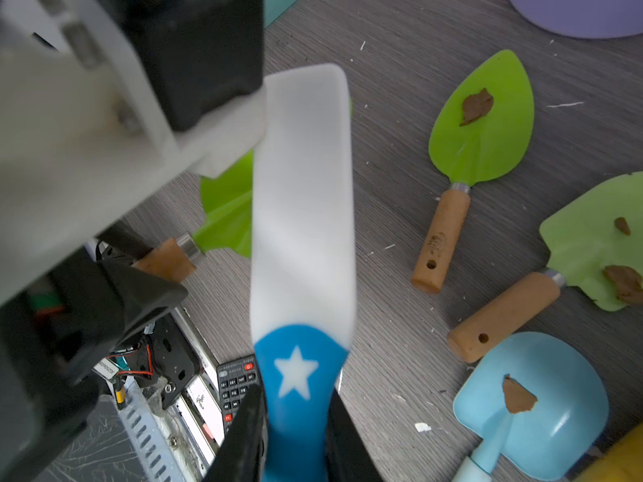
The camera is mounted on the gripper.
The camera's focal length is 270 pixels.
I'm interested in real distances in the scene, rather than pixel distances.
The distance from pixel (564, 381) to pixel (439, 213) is 5 inches.
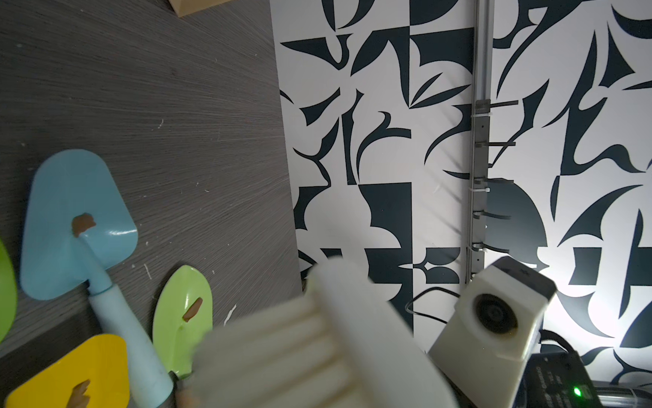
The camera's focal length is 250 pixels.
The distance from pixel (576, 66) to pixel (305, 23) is 23 inches.
